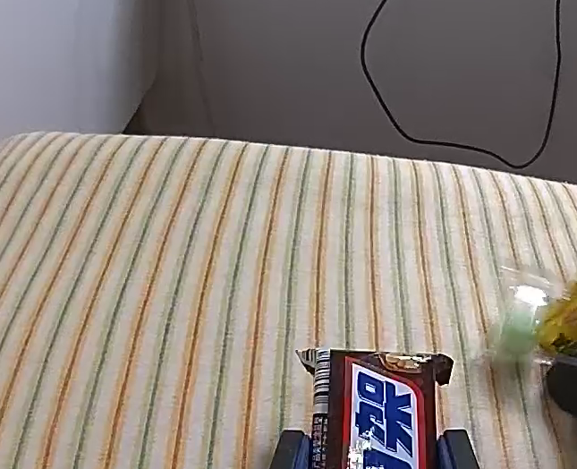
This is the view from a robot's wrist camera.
Prompt: What's the camera depth reading for the surface at column 225, row 166? Report lengths in m. Number only.
Response: 0.224

Prompt: i need the depth for the surface at column 417, row 177
Report lengths in m. Number only.
Response: 0.228

Prompt: What depth would a depth sensor at the camera report for the surface at column 523, row 456? Report lengths in m. Number only.
Response: 0.137

Prompt: please estimate depth for the surface at column 140, row 69
Report lengths in m. Number only.
Response: 0.497

